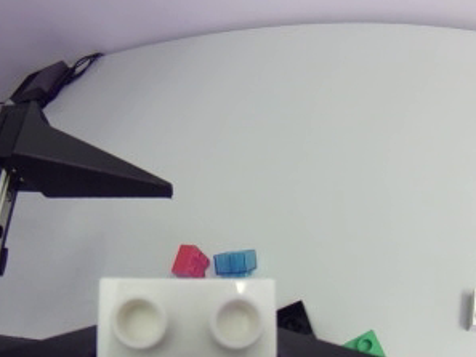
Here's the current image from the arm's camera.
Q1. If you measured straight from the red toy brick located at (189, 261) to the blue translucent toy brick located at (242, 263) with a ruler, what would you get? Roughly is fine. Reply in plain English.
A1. About 6 centimetres, straight-line.

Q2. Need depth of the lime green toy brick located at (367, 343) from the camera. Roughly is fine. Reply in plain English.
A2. Maybe 17 centimetres.

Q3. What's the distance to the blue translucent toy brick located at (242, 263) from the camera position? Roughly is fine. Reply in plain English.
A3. Maybe 33 centimetres.

